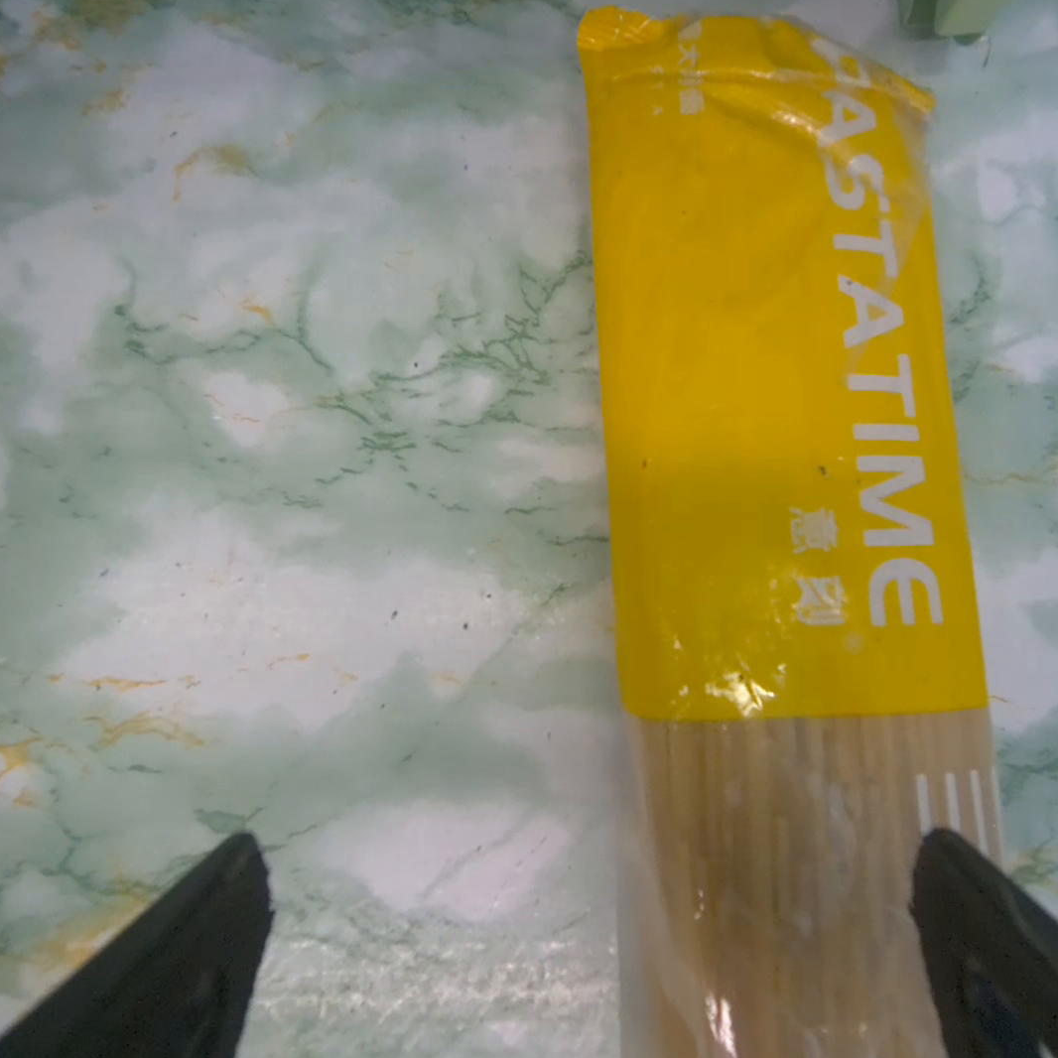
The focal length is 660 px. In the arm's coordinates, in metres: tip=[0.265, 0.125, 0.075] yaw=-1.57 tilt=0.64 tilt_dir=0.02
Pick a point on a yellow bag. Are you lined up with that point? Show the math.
Yellow bag: pixel (769, 373)
Where the gripper would land, going straight down: (586, 762)
Offset right in the picture ~ 0.039 m
Offset up in the picture ~ 0.079 m
Picture right, in the arm's axes = (cos(yaw), sin(yaw)) = (cos(-1.57), sin(-1.57)) = (0.001, -1.000)
Picture up, in the arm's axes = (-sin(yaw), cos(yaw)) = (1.000, 0.001)
Move = offset right * picture right + offset up * picture up = 0.039 * (0.001, -1.000) + 0.079 * (1.000, 0.001) = (0.079, -0.039) m
Goal = tip + move = (0.265, 0.125) + (0.079, -0.039) = (0.344, 0.086) m
Length of the move = sqrt(0.079**2 + (-0.039)**2) = 0.088 m
Lined up (within 0.02 m)? 0.088 >= 0.02, so no
